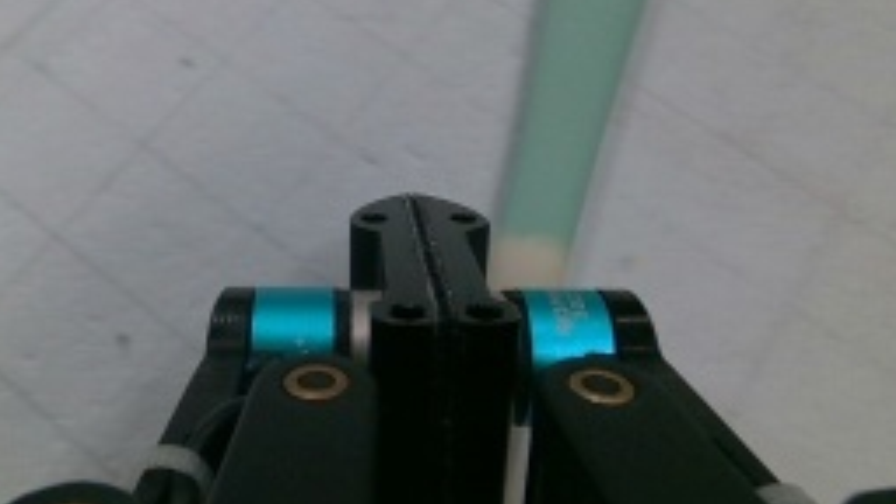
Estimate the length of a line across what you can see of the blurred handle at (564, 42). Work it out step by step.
Actual size: about 1.7 cm
Edges: (529, 34), (628, 57)
Size in pixels = sqrt((628 - 529)^2 + (57 - 34)^2) = 102 px
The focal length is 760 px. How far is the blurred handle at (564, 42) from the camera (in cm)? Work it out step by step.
Distance = focal length * actual size / size in pixels = 760 * 1.7 / 102 = 12.7 cm
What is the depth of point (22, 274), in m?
0.112
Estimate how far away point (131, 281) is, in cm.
11.3
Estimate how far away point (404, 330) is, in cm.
7.6
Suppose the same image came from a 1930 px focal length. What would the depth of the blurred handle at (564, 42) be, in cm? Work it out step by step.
Distance = focal length * actual size / size in pixels = 1930 * 1.7 / 102 = 32.2 cm
